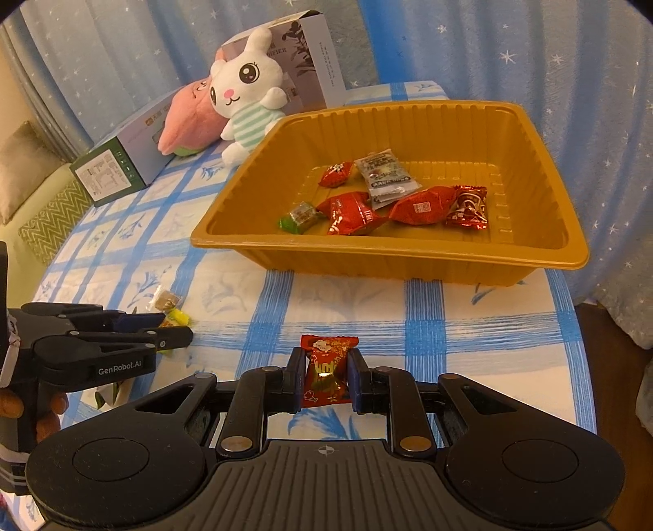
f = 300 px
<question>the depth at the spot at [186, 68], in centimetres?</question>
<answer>65.7 centimetres</answer>
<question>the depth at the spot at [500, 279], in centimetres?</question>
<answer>18.9 centimetres</answer>
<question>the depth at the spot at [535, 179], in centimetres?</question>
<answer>18.6 centimetres</answer>
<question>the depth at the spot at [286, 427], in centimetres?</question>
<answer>18.8 centimetres</answer>
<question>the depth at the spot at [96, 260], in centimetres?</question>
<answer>40.0 centimetres</answer>
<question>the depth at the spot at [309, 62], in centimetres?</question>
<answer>35.5 centimetres</answer>
